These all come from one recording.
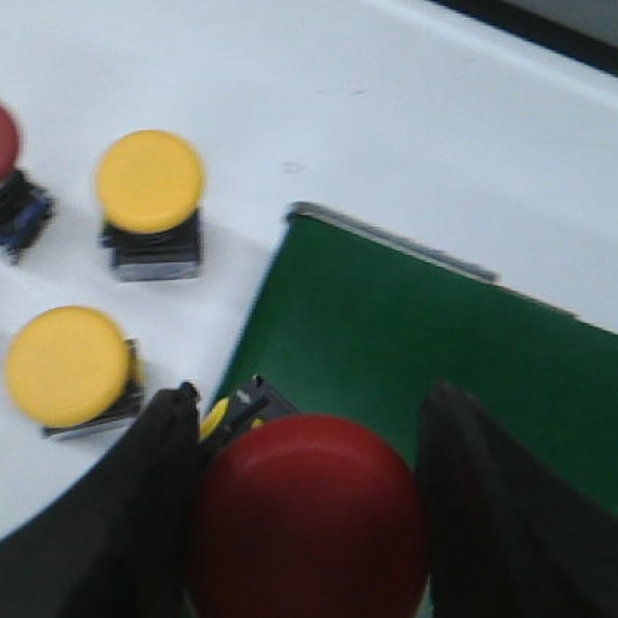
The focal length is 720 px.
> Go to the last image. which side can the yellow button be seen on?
Left
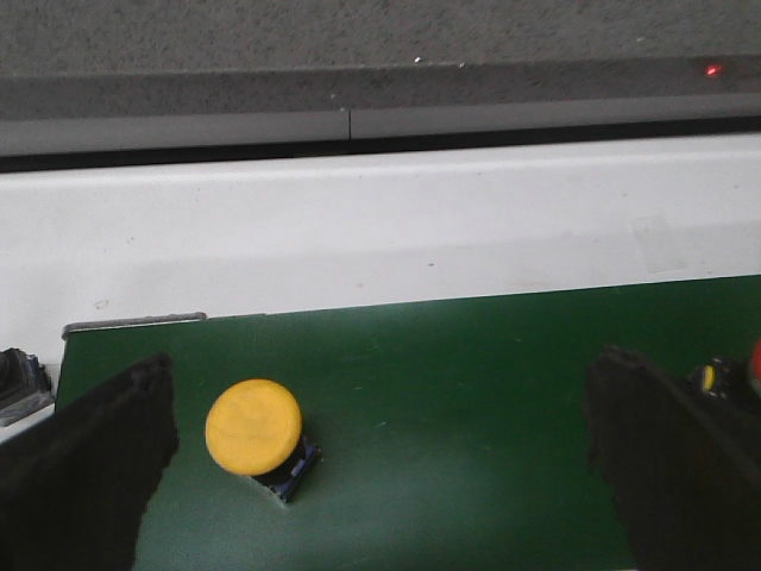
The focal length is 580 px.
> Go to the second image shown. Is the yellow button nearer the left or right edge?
Left
